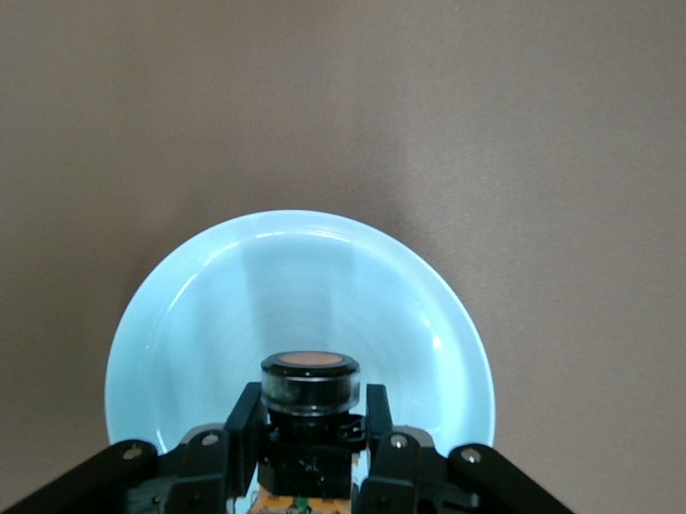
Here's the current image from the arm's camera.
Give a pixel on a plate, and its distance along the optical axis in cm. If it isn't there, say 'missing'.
(214,311), 20.9 centimeters
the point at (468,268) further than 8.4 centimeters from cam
yes
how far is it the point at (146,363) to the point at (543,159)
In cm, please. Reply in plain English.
Going straight from the point at (146,363) to the point at (543,159) covers 22.0 centimeters.
